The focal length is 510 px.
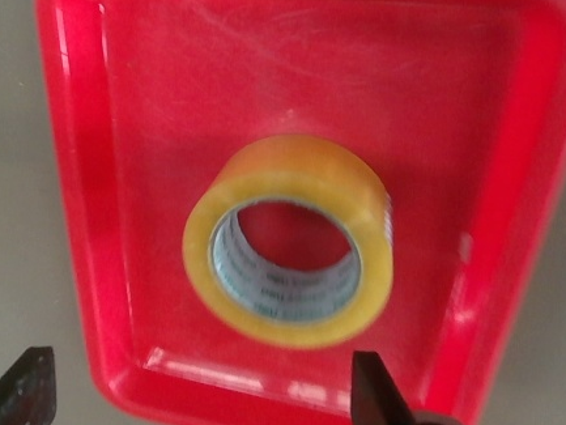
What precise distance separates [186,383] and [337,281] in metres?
0.17

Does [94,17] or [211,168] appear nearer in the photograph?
[94,17]

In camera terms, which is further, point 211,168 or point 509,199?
point 211,168

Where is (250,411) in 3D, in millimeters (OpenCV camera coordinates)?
(-25, 147, 385)

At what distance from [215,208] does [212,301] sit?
6.2cm

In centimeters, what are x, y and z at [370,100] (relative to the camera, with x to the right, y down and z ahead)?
(4.6, -6.0, 26.8)

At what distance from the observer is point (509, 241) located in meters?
0.27

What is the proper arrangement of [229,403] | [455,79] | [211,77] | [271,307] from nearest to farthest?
[455,79] < [211,77] < [271,307] < [229,403]

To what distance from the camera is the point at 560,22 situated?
8.47 inches

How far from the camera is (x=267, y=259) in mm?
331

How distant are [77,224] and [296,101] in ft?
0.52

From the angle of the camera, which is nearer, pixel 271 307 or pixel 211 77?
pixel 211 77

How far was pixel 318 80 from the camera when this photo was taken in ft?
0.88

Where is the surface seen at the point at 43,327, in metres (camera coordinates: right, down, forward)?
(-0.197, 0.095, 0.408)

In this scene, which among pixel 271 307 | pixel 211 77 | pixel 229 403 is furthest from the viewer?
pixel 229 403

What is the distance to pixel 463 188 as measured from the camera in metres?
0.28

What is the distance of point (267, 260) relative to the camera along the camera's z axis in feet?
1.08

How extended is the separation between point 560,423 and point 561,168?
0.20 metres

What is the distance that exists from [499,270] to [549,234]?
3.8cm

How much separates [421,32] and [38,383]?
220 mm

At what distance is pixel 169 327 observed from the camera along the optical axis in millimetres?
379

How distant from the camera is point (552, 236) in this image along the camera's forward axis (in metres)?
0.29

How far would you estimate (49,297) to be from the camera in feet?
1.28
